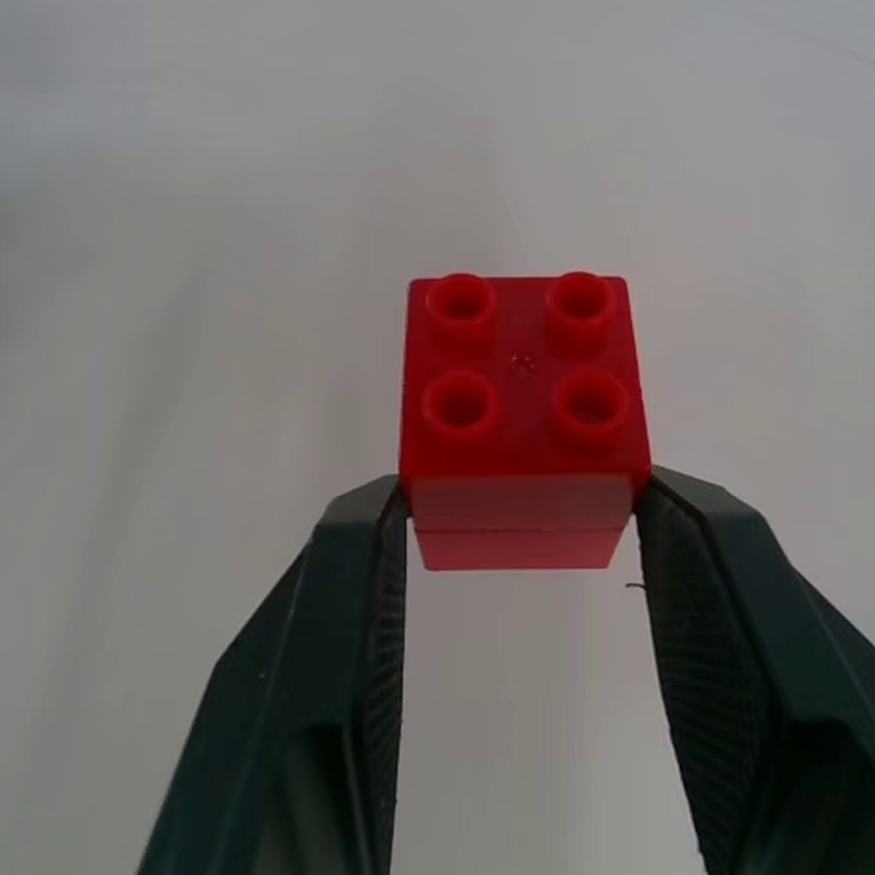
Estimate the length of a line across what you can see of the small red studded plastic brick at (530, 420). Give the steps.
Actual size ≈ 3.1 cm
Edges: (401, 423), (645, 419)
Size in the image = √((645 − 401)² + (423 − 419)²) = 244 px
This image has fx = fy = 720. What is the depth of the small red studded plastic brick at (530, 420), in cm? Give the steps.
Depth = focal length × actual size ÷ size in the image = 720 × 3.1 ÷ 244 = 9.1 cm
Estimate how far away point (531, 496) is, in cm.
9.2
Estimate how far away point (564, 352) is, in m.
0.10
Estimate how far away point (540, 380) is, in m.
0.09
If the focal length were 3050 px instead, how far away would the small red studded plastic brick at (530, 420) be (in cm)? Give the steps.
Depth = focal length × actual size ÷ size in the image = 3050 × 3.1 ÷ 244 = 38.8 cm
